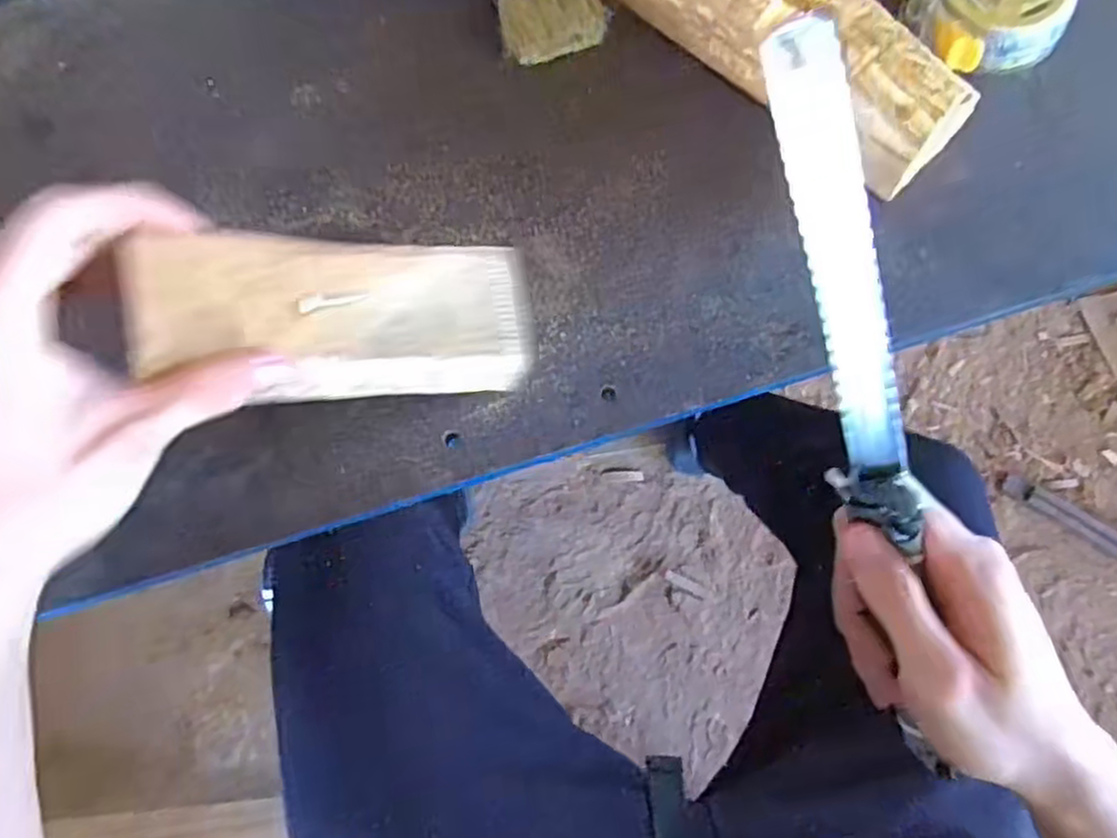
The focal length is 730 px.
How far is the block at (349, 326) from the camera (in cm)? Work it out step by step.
Endpoints: (123, 316), (531, 316)
Actual size ≈ 15.4 cm
Size in pixels = 531 - 123 = 408 px
Distance from the camera = focal length · actual size / size in pixels = 730 · 15.4 / 408 = 27.6 cm
